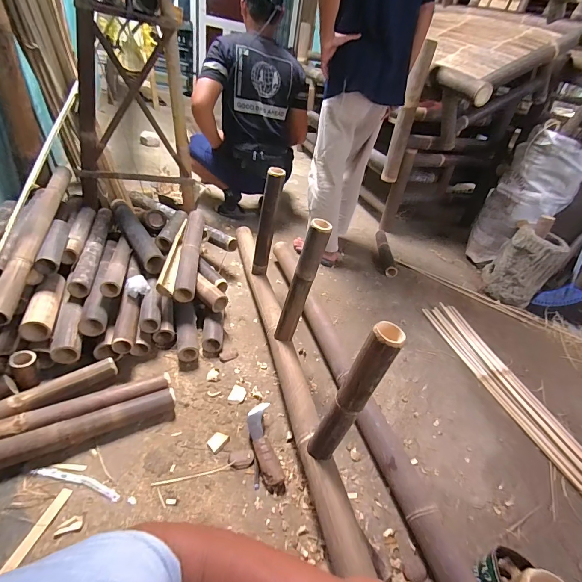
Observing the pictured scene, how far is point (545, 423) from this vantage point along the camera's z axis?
1.059 meters

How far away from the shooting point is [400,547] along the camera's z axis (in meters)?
0.736

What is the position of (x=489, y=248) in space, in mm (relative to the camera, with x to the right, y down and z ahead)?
(1050, -222, 1764)

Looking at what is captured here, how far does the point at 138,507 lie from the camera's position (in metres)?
0.731

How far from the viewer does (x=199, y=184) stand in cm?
180.2

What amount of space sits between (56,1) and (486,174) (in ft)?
7.067

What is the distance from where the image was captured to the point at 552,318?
152.6 cm

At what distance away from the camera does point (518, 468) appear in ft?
3.078

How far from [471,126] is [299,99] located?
1062mm

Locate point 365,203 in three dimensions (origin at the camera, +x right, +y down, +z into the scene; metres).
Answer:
(0.472, -0.544, 2.134)

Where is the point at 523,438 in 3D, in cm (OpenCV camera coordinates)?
(73.7, 47.0, 103.1)

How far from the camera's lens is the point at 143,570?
9.21 inches

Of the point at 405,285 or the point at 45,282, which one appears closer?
the point at 45,282

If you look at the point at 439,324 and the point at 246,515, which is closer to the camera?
the point at 246,515

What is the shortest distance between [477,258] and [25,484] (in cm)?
201.2

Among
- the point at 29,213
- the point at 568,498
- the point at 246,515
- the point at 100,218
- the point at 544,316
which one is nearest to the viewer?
the point at 246,515

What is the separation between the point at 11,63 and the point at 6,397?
1.039m

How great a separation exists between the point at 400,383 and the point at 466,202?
1659 millimetres

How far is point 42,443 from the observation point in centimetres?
76.5

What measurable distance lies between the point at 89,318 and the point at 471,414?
1215mm

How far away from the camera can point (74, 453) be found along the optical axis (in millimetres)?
797

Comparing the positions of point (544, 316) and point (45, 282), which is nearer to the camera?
point (45, 282)

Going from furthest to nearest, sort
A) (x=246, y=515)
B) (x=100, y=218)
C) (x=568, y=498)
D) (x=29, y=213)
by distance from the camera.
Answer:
(x=100, y=218), (x=29, y=213), (x=568, y=498), (x=246, y=515)
